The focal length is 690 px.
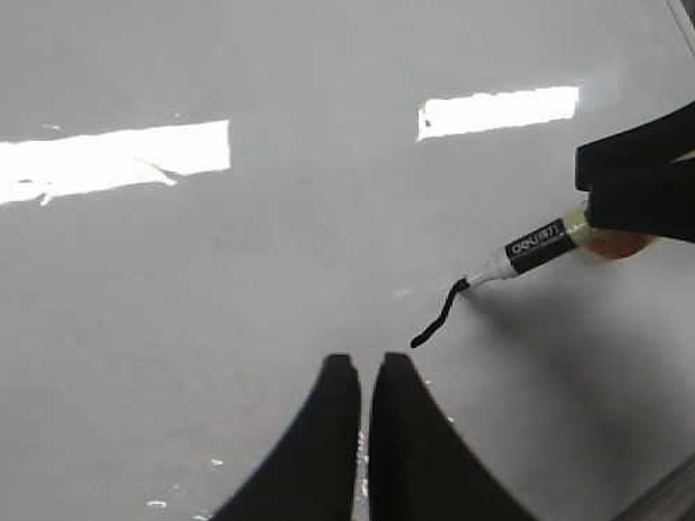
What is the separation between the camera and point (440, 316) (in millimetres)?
325

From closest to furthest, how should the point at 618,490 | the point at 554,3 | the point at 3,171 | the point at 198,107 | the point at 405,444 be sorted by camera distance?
the point at 405,444 → the point at 3,171 → the point at 198,107 → the point at 618,490 → the point at 554,3

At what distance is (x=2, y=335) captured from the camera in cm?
24.1

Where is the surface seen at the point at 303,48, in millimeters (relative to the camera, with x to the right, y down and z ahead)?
(-21, -102, 330)

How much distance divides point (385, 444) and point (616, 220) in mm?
220

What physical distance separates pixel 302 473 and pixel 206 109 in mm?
242

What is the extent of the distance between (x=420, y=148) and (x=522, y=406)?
0.13 meters

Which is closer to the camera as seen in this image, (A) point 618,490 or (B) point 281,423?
(B) point 281,423

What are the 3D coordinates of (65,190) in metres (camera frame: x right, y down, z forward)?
(-0.105, -0.026, 0.262)

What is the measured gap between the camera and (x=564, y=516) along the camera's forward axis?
1.046 ft

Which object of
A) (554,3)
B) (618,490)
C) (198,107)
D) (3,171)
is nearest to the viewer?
(3,171)

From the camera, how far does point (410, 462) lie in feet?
0.27

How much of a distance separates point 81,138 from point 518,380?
22.2 centimetres

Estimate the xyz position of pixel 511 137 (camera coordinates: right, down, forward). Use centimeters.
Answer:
(9.1, -6.9, 38.1)

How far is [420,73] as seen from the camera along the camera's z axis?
0.36m

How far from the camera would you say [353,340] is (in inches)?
11.87

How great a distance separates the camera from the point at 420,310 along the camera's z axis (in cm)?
32.2

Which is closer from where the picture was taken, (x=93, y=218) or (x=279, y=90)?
(x=93, y=218)

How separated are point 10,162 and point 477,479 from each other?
23.0 cm

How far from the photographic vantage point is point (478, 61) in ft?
1.26

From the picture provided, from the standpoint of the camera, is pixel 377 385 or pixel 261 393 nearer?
pixel 377 385

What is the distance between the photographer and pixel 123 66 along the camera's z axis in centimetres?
28.5

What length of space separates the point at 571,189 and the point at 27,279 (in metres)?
0.28
